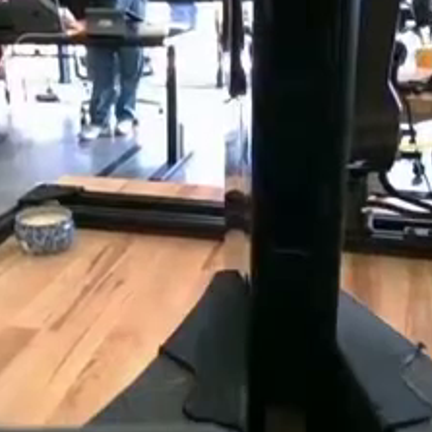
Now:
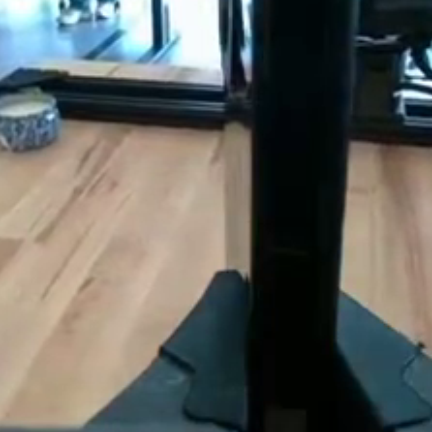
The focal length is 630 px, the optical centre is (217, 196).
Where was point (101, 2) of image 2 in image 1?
[120, 120]
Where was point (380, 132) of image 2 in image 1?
[352, 243]
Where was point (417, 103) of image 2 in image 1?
[383, 218]
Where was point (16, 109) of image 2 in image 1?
[38, 219]
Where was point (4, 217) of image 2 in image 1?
[24, 310]
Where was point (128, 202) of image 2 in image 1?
[129, 298]
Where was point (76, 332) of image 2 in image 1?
[79, 402]
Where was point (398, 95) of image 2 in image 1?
[366, 211]
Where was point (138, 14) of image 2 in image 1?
[154, 130]
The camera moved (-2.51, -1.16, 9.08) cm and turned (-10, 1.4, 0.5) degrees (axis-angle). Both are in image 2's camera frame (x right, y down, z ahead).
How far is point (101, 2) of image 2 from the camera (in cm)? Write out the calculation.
In image 1: (120, 120)
Lens distortion: small
Corrected for the turn = (120, 120) rotated by (10, -1.4, -0.5) degrees = (99, 5)
Disparity in y = 5 − 2 = 3 px, too small to triangulate
Depth ≈ 373.8 cm
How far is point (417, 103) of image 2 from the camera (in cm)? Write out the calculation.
In image 1: (383, 218)
Lens distortion: small
Corrected for the turn = (383, 218) rotated by (10, -1.4, -0.5) degrees = (368, 106)
Disparity in x = 368 − 417 = -49 px
Pixels from centre = 368 − 217 = 151 px
Depth = (focal length × move right − pixels from centre × move ahead) ÷ disparity = (630 × (-2.51) − 151 × 9.08) ÷ (-49) = (-1581.3 − 1371.08) ÷ (-49) = -2952.38 ÷ (-49) = 60.3 cm
